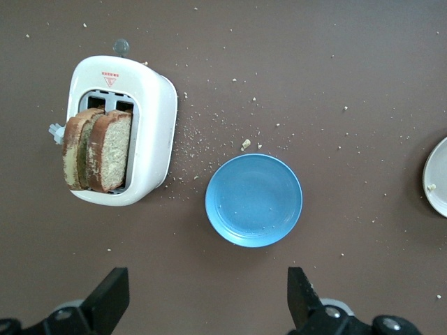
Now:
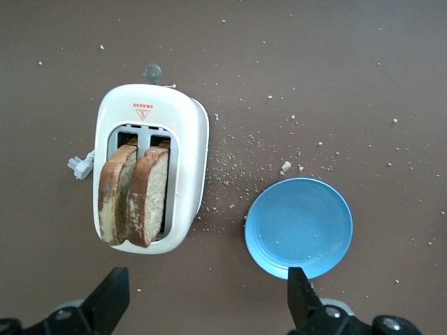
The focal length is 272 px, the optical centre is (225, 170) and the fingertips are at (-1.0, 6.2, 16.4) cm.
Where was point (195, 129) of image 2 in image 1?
[157, 98]
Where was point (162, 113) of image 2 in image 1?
[126, 82]
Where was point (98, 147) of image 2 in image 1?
[70, 108]
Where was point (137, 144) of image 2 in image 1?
[104, 108]
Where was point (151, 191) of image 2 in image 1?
[110, 144]
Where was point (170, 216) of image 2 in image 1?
[130, 172]
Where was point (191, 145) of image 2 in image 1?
[152, 112]
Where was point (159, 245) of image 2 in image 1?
[119, 197]
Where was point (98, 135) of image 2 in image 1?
[71, 98]
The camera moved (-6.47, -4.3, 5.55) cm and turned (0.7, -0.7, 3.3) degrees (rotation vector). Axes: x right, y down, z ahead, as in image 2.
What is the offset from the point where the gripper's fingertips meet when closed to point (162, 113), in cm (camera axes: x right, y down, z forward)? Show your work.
Same point in image 1: (126, 82)
Lens distortion: small
Corrected for the turn = (126, 82) rotated by (-0.7, 0.7, -3.3) degrees = (125, 92)
Parallax in x = 125 - 162 = -37 px
Pixels from centre = 125 - 225 = -100 px
Depth = (focal length * move right - pixels from centre * move ahead) / parallax = (272 * (-6.47) - (-100) * 5.55) / (-37) = (-1759.84 - (-555)) / (-37) = -1204.84 / (-37) = 32.6 cm
Right of the camera = (x - centre x) * depth / focal length = (162 - 225) * 32.6 / 272 = -7.6 cm
Down from the camera = (y - centre y) * depth / focal length = (113 - 170) * 32.6 / 272 = -6.8 cm
From the fingertips = (right, down, depth) - fingertips = (-7.6, -6.8, 32.6) - (-1.0, 6.2, 16.4) = (-6.6, -13.0, 16.2) cm
Between the fingers? no
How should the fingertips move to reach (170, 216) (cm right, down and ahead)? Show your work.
Same point in image 1: (130, 172)
Lens distortion: small
Corrected for the turn = (130, 172) rotated by (-0.7, 0.7, -3.3) degrees = (134, 181)
Parallax in x = 134 - 170 = -36 px
Pixels from centre = 134 - 225 = -91 px
Depth = (focal length * move right - pixels from centre * move ahead) / parallax = (272 * (-6.47) - (-91) * 5.55) / (-36) = (-1759.84 - (-505.05)) / (-36) = -1254.79 / (-36) = 34.9 cm
Right of the camera = (x - centre x) * depth / focal length = (170 - 225) * 34.9 / 272 = -7.1 cm
Down from the camera = (y - centre y) * depth / focal length = (216 - 170) * 34.9 / 272 = 5.9 cm
From the fingertips = (right, down, depth) - fingertips = (-7.1, 5.9, 34.9) - (-1.0, 6.2, 16.4) = (-6.1, -0.3, 18.5) cm
Between the fingers? no
